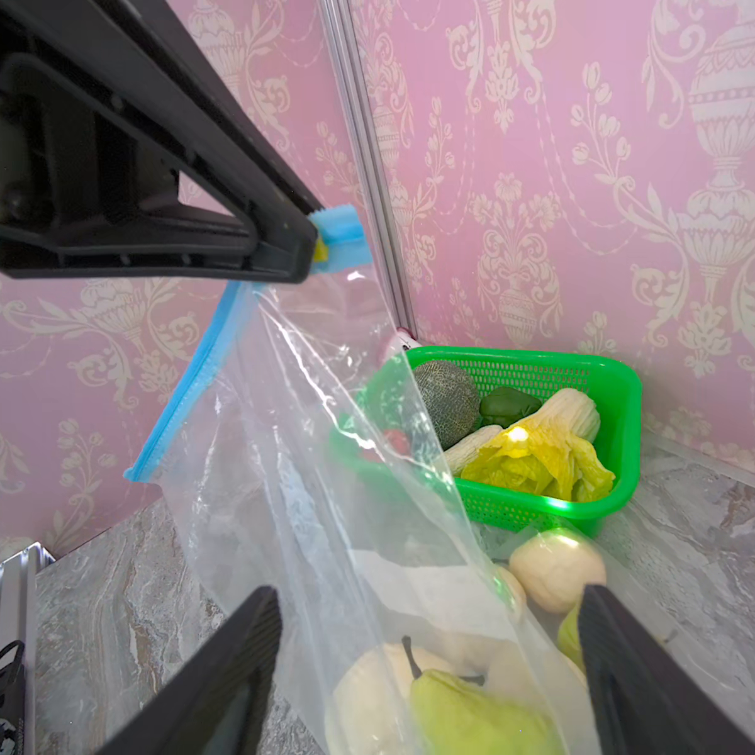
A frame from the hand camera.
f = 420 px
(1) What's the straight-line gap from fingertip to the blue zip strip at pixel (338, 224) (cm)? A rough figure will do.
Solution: 9 centimeters
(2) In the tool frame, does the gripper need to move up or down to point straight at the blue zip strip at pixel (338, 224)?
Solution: up
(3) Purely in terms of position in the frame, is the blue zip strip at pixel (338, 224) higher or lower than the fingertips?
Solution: higher
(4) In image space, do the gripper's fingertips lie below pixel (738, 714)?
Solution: no
